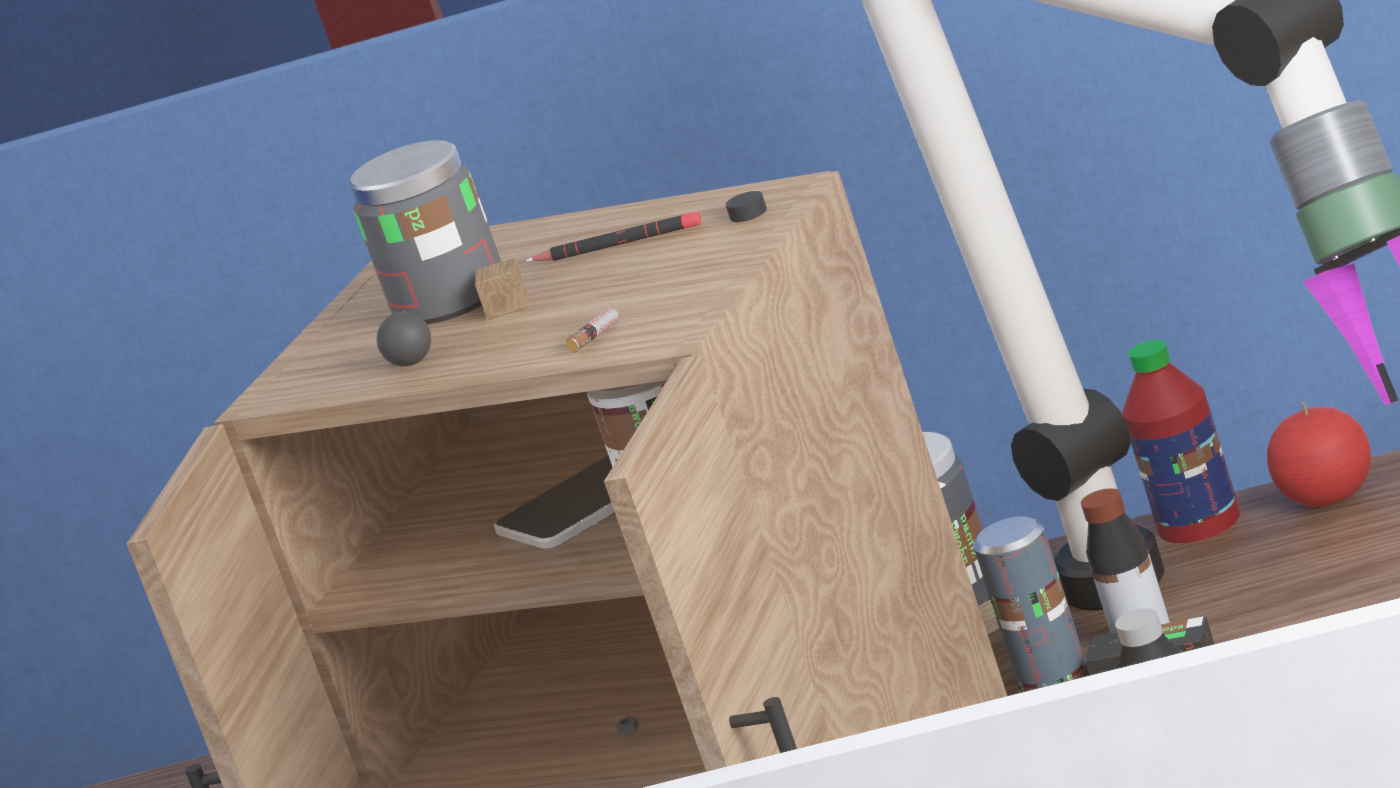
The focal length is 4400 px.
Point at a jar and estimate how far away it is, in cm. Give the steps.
Position in the image: (423, 229)
Endpoints: (396, 149), (456, 316)
Span in the image = sqrt((456 - 396)^2 + (316 - 149)^2) = 177 px
Actual span: about 12.2 cm
Depth = focal length * actual span / span in the image = 4400 * 12.2 / 177 = 303.3 cm
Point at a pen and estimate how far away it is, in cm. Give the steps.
Position in the image: (619, 237)
Endpoints: (526, 260), (700, 217)
Span in the image = sqrt((700 - 526)^2 + (260 - 217)^2) = 179 px
Actual span: about 12.7 cm
Depth = focal length * actual span / span in the image = 4400 * 12.7 / 179 = 312.2 cm
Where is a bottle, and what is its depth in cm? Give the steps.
Position in the image: (1177, 449)
Endpoints: (1145, 342), (1203, 539)
Span in the image = sqrt((1203 - 1145)^2 + (539 - 342)^2) = 205 px
Actual span: about 16.1 cm
Depth = focal length * actual span / span in the image = 4400 * 16.1 / 205 = 345.6 cm
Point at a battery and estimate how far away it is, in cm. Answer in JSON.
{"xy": [592, 330], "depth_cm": 285.0}
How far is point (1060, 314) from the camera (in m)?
3.760
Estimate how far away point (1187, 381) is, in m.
3.376
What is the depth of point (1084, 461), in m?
3.295
